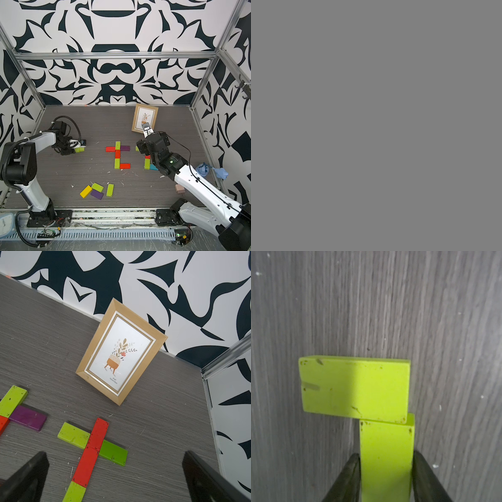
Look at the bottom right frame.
Camera frame question: should the TCP go up or down to point at the lime green block at pixel [385, 439]? Answer: up
How far should you strafe to line up with the lime green block at pixel [385, 439] in m? Count right as positive. Answer: 0.001
